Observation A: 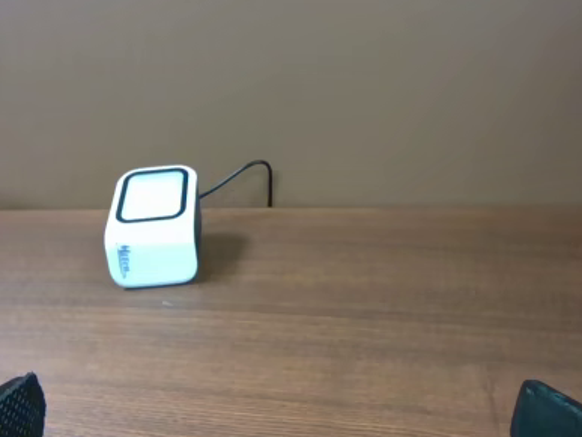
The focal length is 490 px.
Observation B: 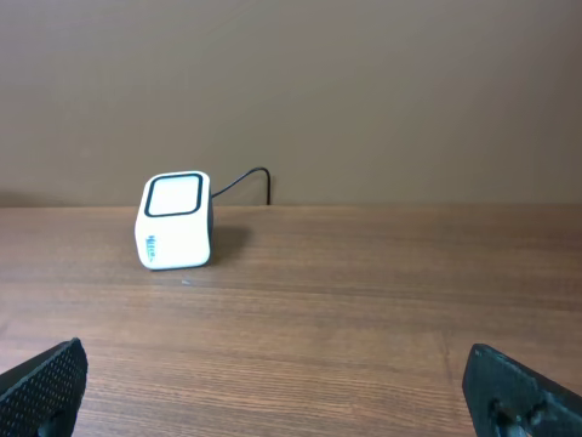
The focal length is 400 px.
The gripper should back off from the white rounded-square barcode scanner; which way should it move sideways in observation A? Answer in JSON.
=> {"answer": "right"}
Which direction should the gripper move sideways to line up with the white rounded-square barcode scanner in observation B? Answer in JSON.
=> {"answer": "left"}
